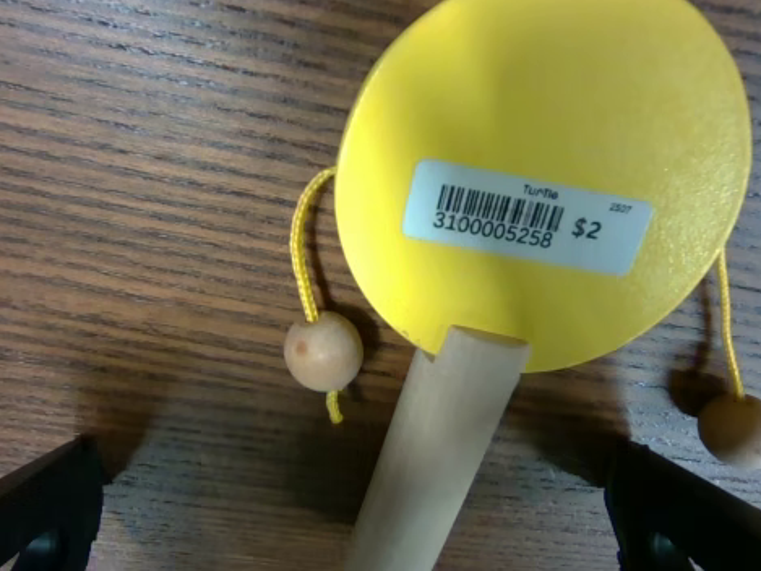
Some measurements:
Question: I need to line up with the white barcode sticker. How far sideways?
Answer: 17 mm right

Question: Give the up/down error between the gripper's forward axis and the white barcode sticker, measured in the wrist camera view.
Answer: 52 mm up

